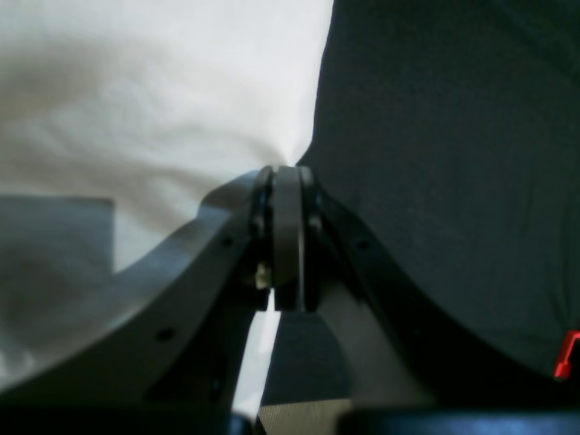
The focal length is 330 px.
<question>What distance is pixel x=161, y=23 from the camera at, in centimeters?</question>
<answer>Approximately 12.1 centimeters</answer>
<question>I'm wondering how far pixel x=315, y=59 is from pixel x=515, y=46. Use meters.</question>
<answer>Approximately 0.164 meters</answer>
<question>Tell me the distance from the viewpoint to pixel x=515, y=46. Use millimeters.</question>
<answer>Approximately 223 millimeters</answer>
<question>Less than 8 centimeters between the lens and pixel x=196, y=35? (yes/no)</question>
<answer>No</answer>
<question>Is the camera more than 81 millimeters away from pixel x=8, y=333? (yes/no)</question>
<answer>Yes</answer>
